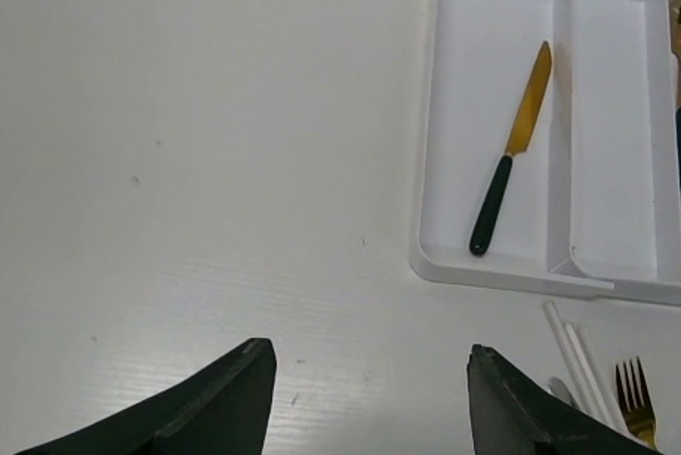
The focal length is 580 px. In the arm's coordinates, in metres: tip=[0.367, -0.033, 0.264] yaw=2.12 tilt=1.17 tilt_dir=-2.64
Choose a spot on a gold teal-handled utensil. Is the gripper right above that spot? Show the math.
Gold teal-handled utensil: pixel (527, 114)
Spot straight below the gripper: (344, 421)
Offset right in the image ≈ 0.134 m
Offset up in the image ≈ 0.231 m
Image right, in the arm's axes = (cos(yaw), sin(yaw)) = (cos(2.12), sin(2.12)) = (-0.522, 0.853)
Image up, in the arm's axes = (-sin(yaw), cos(yaw)) = (-0.853, -0.522)
Move = offset right × image right + offset up × image up = 0.134 × (-0.522, 0.853) + 0.231 × (-0.853, -0.522) = (-0.267, -0.006) m
Goal = tip + move = (0.367, -0.033) + (-0.267, -0.006) = (0.100, -0.039) m
Length of the move = √((-0.267)² + (-0.006)²) = 0.267 m
Lined up (within 0.02 m)? 0.267 ≥ 0.02, so no
